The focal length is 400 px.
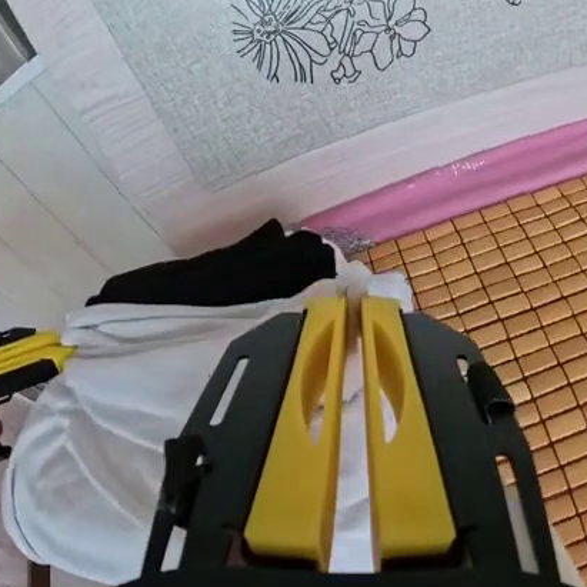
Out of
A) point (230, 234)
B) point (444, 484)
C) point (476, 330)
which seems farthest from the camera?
point (230, 234)

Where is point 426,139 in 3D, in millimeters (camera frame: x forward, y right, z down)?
(575, 202, -243)

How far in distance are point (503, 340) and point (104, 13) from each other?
62.8cm

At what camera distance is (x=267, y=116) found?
0.54 metres

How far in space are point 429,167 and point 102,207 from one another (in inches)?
22.91

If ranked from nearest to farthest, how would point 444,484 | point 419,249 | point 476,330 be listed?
point 444,484 → point 476,330 → point 419,249

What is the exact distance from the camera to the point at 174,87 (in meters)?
0.50

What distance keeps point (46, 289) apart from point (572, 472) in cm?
96.8

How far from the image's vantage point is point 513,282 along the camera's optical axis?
431 millimetres

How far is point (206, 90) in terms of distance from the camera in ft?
1.66

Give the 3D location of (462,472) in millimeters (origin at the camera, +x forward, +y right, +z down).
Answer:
(64, 30, 33)

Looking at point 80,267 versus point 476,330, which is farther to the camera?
point 80,267

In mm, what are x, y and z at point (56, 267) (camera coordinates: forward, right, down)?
(771, -500, -55)

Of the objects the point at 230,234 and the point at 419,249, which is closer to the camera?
the point at 419,249

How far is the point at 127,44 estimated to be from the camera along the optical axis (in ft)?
1.48

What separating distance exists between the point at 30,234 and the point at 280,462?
837 mm

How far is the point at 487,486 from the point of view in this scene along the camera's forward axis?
0.06 m

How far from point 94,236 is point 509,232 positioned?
0.72 meters

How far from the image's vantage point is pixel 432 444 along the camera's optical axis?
2.76 inches

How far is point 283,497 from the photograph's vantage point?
65mm

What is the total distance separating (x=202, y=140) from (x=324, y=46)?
0.715 ft

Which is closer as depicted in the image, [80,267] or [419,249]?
[419,249]

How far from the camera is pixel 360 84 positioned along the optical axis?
0.51 meters
